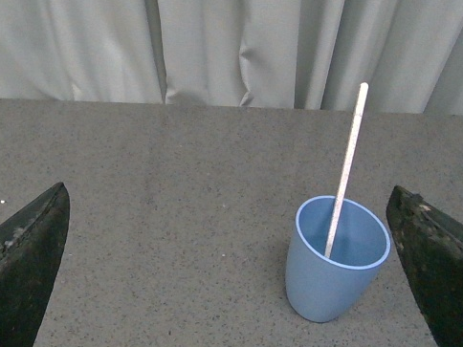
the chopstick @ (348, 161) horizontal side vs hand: Right
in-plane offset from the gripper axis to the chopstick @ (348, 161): Right 0.12 m / down 0.11 m
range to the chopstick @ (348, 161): 0.32 m
